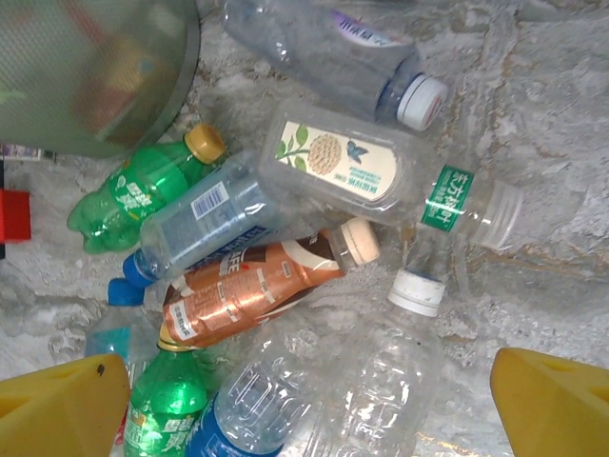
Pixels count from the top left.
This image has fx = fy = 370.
How much should the hand move up or down, in its own frame, to line up with the bin at x=86, y=67? (in centimetres) No need to be exact. Don't use digits. Answer: up by six centimetres
How far away from the viewer does the brown bottle at x=252, y=286 sit? (in centimetres) No need to be exact. Don't use digits. Answer: twenty-six centimetres
Compute the depth of the bin at x=86, y=67 in camera coordinates. (in centimetres) No need to be exact. Don't use digits. Answer: twenty-six centimetres
How much left-right adjustment before the fingers are lined up with the bin at x=86, y=67? (in centimetres) No need to be exact. Don't use digits. Answer: left by sixteen centimetres
Need the left-right offset of the brown bottle at x=252, y=286 wrt the fingertips. (in centimetres) No need to be exact. Don't use digits. Answer: left by four centimetres
